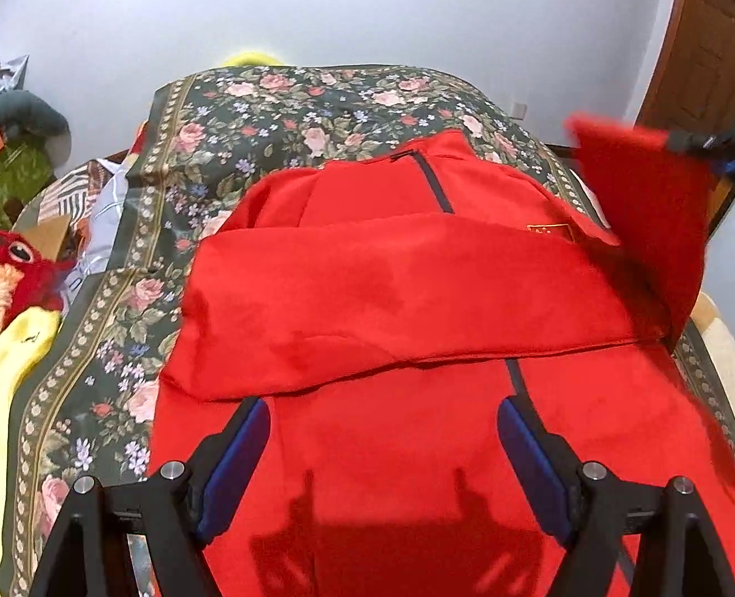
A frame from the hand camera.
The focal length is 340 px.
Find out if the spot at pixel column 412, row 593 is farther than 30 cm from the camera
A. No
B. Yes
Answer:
A.
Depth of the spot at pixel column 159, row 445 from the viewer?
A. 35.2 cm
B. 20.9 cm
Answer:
B.
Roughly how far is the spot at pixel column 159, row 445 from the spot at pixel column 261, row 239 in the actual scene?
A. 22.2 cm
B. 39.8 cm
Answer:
A.
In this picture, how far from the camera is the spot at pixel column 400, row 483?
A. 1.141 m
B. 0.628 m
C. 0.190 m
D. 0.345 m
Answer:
C.
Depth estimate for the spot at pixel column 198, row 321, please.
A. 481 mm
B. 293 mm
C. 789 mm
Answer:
B.
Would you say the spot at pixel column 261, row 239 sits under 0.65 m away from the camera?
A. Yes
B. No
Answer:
A.
